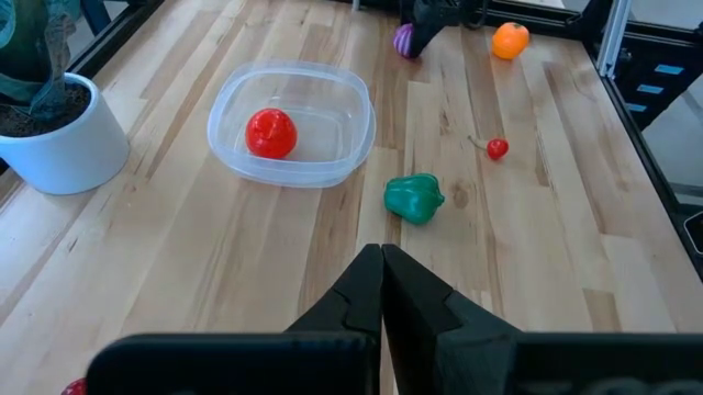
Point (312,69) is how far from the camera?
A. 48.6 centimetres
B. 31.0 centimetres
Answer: A. 48.6 centimetres
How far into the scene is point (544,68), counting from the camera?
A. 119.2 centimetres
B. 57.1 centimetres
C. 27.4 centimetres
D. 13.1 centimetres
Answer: B. 57.1 centimetres
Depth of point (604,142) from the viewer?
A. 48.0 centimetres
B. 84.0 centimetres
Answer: A. 48.0 centimetres
